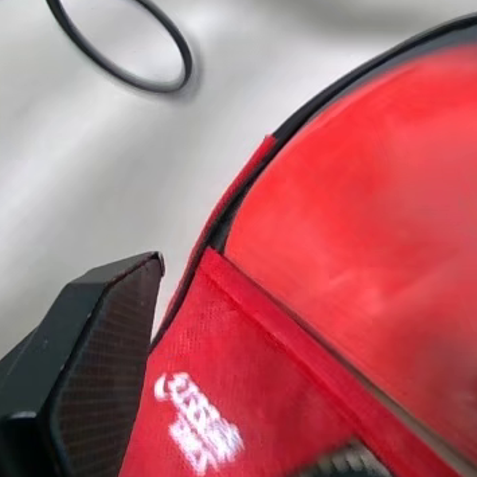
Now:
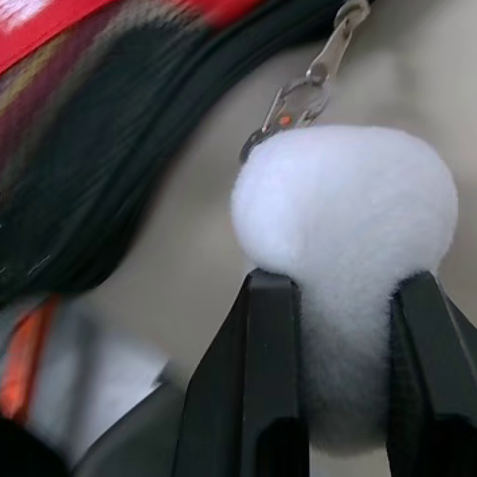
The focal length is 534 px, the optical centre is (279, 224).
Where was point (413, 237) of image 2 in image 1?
out of view
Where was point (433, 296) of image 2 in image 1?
on the gripper
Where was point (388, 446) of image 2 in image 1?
on the gripper
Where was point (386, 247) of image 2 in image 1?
out of view
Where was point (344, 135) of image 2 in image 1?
out of view
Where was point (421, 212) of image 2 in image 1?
out of view
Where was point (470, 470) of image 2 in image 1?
on the gripper
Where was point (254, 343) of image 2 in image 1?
on the gripper
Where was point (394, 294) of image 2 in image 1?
on the gripper
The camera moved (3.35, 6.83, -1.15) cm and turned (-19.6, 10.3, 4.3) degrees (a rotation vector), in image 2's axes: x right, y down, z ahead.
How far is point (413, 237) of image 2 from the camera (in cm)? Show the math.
Same point in image 1: out of view, so can't triangulate
Estimated depth ≈ 7.9 cm
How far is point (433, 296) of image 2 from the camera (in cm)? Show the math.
Same point in image 1: it moves with the camera, so can't triangulate
Estimated depth ≈ 7.4 cm
